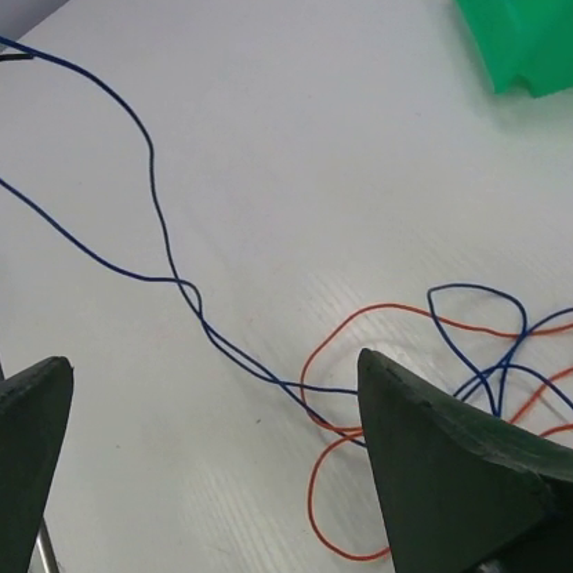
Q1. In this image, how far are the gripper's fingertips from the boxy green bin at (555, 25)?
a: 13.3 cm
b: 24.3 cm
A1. b

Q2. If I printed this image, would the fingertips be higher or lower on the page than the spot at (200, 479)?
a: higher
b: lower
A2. a

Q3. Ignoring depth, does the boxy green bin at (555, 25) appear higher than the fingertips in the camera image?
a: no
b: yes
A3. b

